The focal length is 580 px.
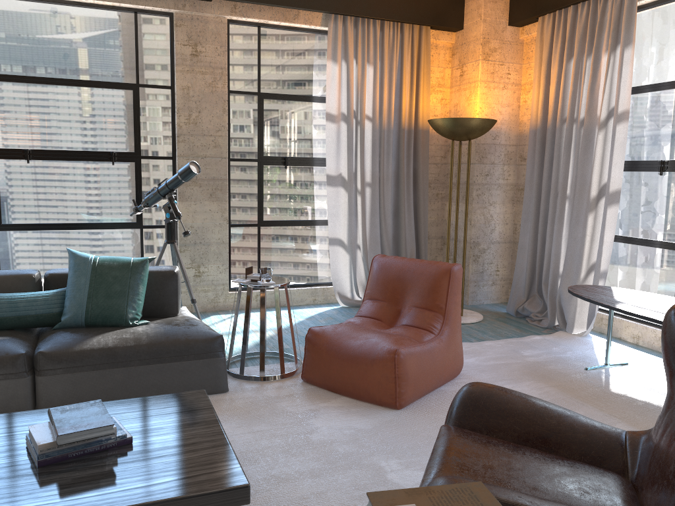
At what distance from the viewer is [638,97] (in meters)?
4.73

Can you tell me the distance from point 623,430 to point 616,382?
79.4 inches

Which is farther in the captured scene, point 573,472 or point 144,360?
point 144,360

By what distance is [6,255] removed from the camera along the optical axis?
493 centimetres

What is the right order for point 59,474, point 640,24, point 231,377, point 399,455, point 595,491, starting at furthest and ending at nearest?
point 640,24 > point 231,377 > point 399,455 > point 59,474 > point 595,491

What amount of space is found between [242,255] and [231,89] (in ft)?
5.13

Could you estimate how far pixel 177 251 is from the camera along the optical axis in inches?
186

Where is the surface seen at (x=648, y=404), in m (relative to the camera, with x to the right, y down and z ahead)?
(1.84, 0.90, 3.46)

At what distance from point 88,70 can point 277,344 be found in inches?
112

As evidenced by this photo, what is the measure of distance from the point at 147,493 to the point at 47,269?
379cm

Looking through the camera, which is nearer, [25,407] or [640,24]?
[25,407]

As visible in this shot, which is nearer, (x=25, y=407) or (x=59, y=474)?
(x=59, y=474)

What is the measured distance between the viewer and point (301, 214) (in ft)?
19.2

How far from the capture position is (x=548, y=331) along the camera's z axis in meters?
5.08

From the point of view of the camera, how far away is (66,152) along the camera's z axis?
4991 millimetres

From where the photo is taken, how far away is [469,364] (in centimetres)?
413

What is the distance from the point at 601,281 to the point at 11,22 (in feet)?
17.2

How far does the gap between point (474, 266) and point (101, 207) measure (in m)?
3.63

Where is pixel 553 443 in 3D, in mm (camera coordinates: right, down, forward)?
(743, 657, 2013)

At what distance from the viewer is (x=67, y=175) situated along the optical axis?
502cm

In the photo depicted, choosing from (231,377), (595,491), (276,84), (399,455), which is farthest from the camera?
(276,84)

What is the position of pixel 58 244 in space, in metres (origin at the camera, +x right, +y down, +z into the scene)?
(-2.42, -0.08, 5.07)

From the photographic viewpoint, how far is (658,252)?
461cm
